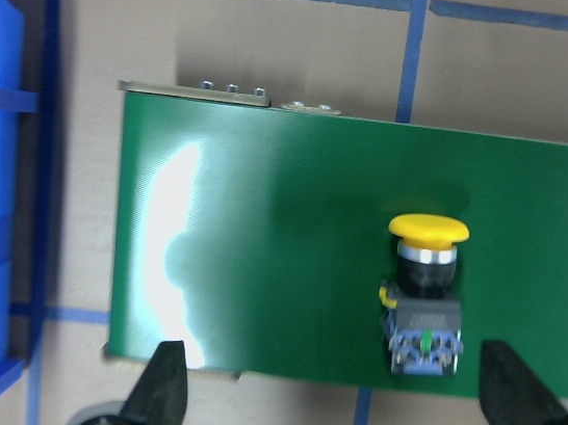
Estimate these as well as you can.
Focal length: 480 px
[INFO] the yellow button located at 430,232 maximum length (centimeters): 4.1
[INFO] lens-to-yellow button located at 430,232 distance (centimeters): 25.4
